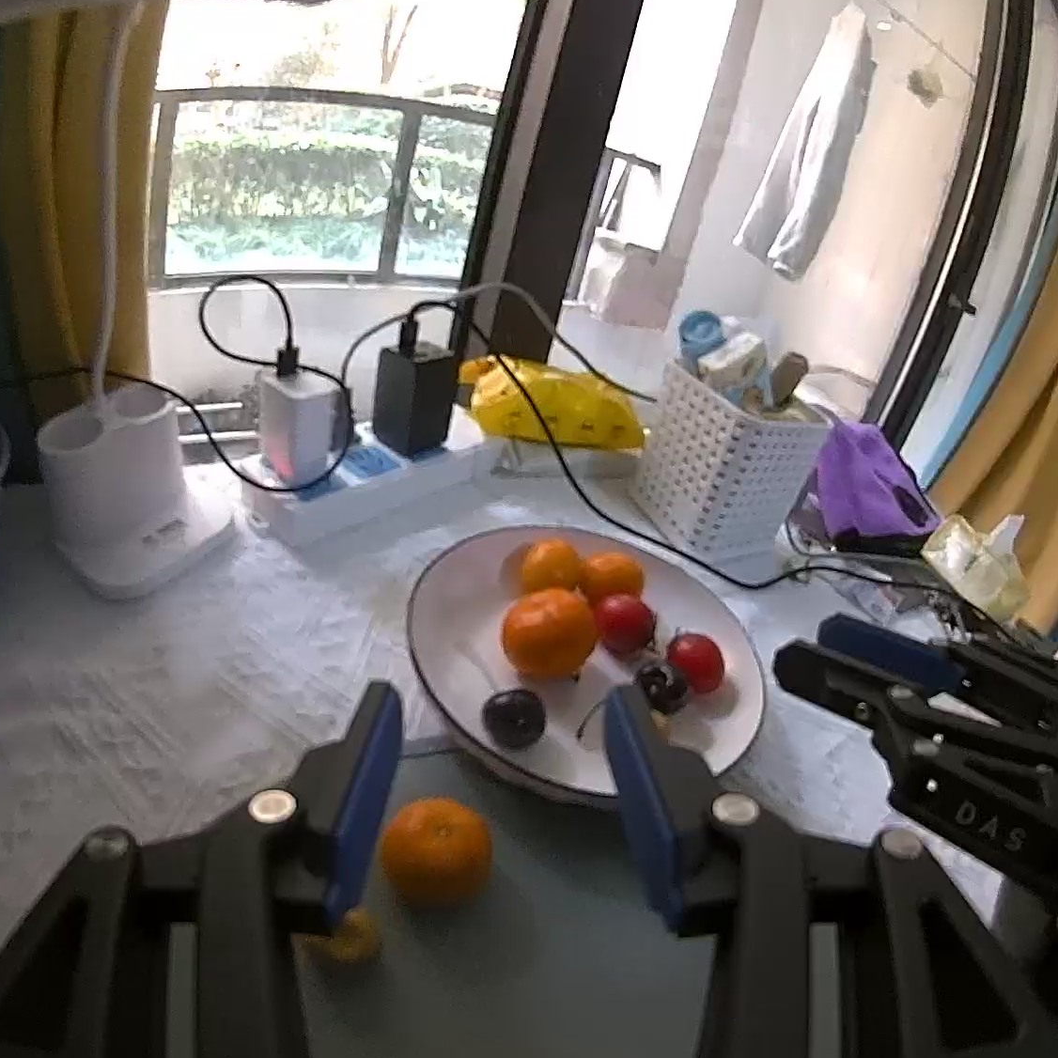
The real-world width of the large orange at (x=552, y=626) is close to 4 cm.
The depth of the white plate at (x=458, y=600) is 29 cm.
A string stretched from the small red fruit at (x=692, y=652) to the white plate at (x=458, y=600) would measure 12 cm.
